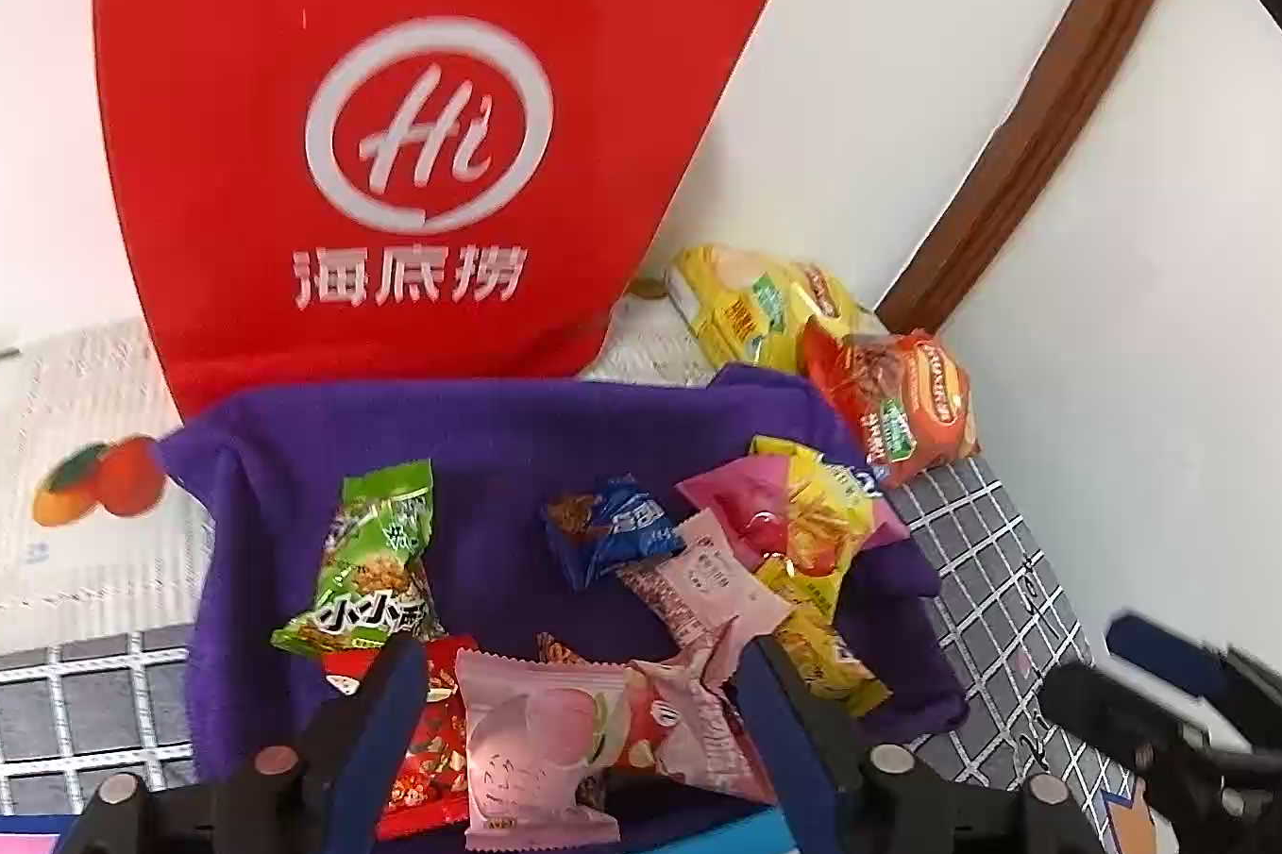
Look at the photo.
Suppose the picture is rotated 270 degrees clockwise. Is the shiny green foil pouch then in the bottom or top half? bottom
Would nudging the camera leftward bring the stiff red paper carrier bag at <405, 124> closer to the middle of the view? yes
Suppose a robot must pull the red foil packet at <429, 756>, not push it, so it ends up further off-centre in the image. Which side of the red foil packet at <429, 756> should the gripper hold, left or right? left
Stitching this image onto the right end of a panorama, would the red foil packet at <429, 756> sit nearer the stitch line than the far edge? yes
